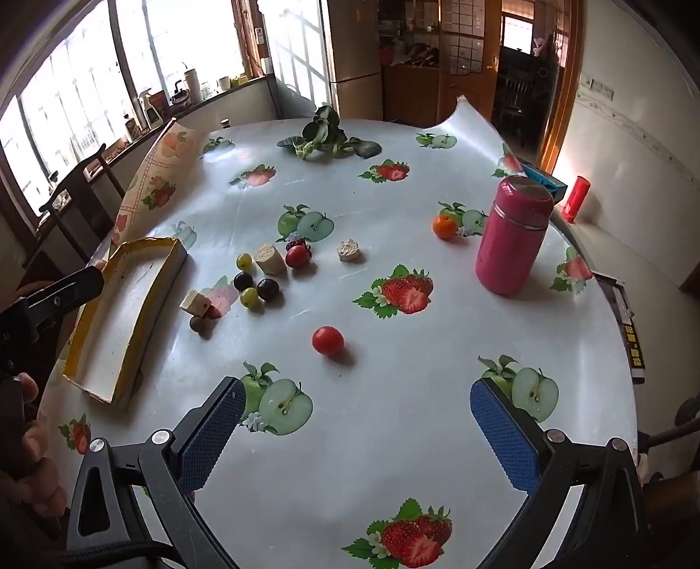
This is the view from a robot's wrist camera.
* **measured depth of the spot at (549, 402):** 21.1cm
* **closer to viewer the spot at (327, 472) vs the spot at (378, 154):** The spot at (327, 472)
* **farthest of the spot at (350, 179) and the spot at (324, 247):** The spot at (350, 179)
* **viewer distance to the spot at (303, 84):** 129.0cm
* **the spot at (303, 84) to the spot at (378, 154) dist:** 141.0cm
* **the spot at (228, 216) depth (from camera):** 42.7cm
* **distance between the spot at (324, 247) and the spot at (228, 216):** 20.4cm
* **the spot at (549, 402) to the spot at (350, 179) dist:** 45.7cm
